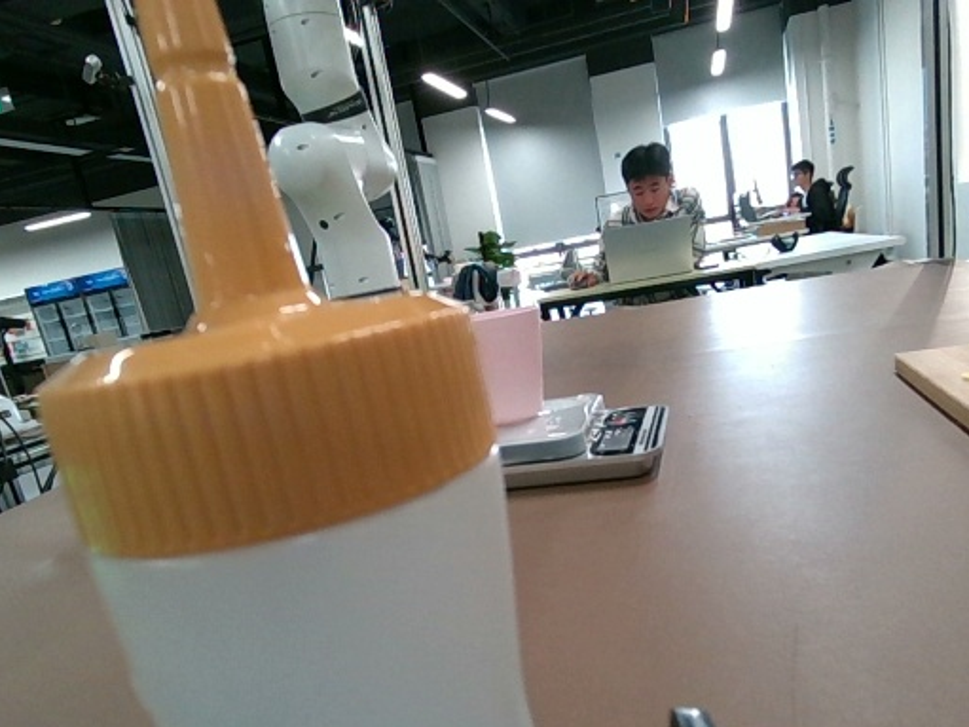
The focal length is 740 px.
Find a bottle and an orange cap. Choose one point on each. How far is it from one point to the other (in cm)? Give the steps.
Bottle: at (315, 625), depth ≈ 7.7 cm
Orange cap: at (268, 399), depth ≈ 7.1 cm
Gap in the image plane ≈ 2.3 cm
Depth gap = 7.7 - 7.1 = 0.6 cm
Straight-line distance = √(gap in the image plane² + depth gap²) = √(2.3² + 0.6²) = 2.4 cm
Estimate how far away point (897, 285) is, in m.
1.281
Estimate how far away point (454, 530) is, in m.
0.085
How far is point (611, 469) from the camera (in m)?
0.508
